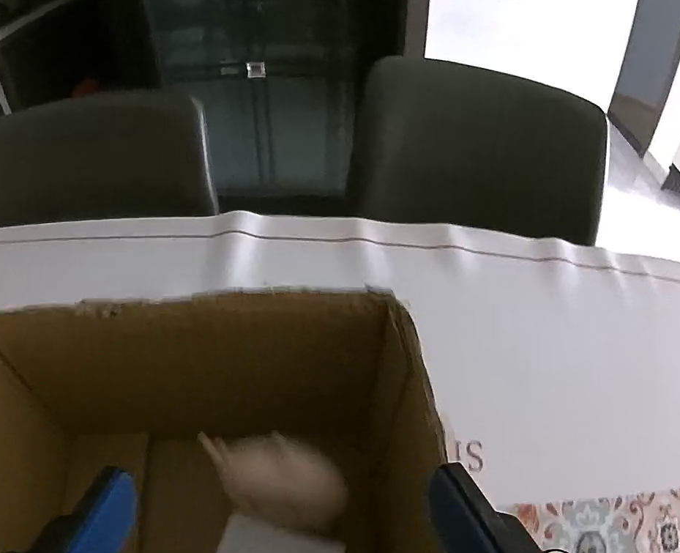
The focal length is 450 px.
measured depth of the open cardboard box at pixel (40,404) (centimetres)	24.9
sensor-to-pixel (550,48) distance (centimetres)	105.9
farther one between pixel (6,397) and pixel (317,41)	pixel (317,41)
